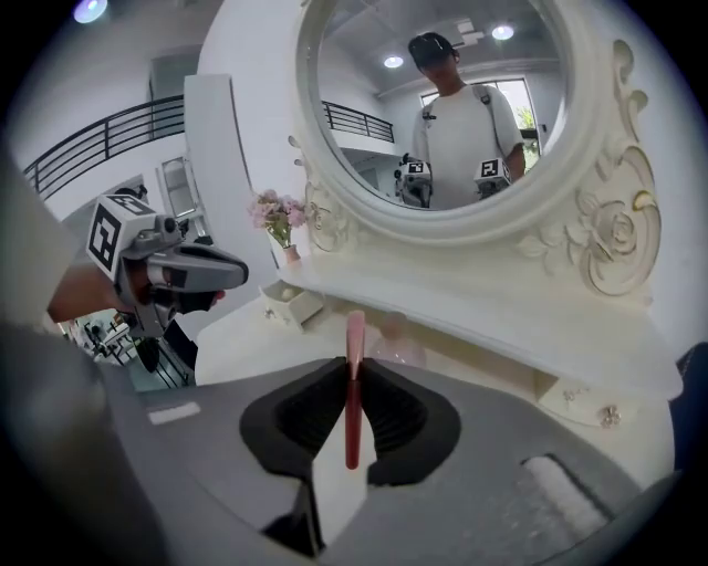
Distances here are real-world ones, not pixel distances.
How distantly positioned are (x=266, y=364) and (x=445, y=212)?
389 mm

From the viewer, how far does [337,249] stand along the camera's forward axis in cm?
40.8

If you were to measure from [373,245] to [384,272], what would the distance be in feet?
0.201

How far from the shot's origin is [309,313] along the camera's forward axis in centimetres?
35.1

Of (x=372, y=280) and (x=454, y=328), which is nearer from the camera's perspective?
(x=454, y=328)

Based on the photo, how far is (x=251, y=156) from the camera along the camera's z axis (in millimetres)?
582

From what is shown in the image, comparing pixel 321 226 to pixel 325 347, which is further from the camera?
pixel 321 226

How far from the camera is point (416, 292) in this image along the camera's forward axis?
229 millimetres

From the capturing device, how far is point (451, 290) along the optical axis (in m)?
0.216

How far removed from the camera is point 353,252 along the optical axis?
37.8cm

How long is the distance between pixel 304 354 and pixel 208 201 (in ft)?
2.727

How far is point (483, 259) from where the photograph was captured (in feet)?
0.656

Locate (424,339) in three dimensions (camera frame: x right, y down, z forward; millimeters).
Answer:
(118, 102, 256)

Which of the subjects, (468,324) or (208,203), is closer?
(468,324)

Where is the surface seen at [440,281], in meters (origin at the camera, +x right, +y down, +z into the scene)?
(0.137, 0.004, 0.244)

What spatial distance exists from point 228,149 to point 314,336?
3.129 feet

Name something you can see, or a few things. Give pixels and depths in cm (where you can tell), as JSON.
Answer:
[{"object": "small knob", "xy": [610, 416]}, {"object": "slim pink makeup stick", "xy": [352, 380], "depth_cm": 10.0}]

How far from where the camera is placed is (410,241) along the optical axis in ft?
0.845
